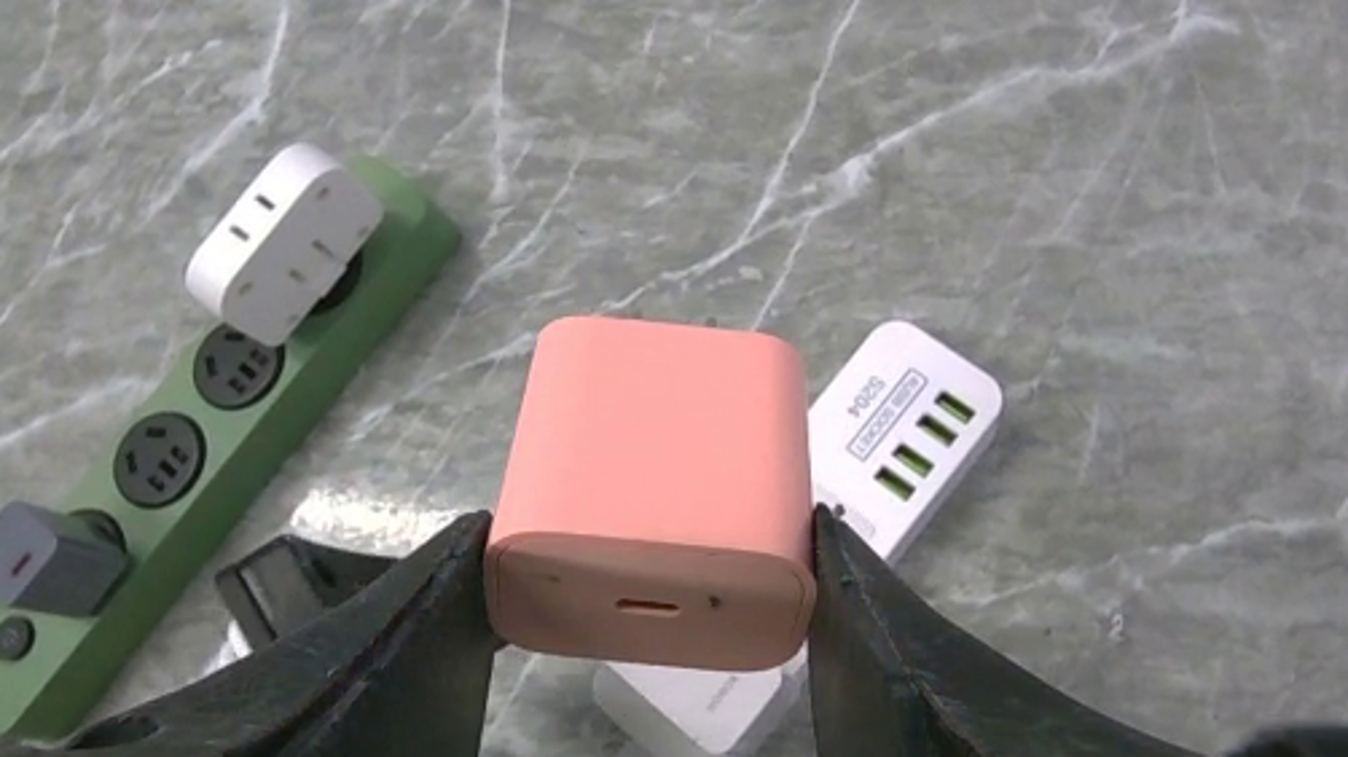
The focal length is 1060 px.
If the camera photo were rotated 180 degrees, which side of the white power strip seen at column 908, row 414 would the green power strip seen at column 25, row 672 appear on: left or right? Right.
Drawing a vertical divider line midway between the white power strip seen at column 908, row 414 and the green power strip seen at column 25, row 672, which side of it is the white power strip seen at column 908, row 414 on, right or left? Right.
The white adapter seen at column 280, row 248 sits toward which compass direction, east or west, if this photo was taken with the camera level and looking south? East.
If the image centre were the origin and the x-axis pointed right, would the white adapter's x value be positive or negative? Negative.
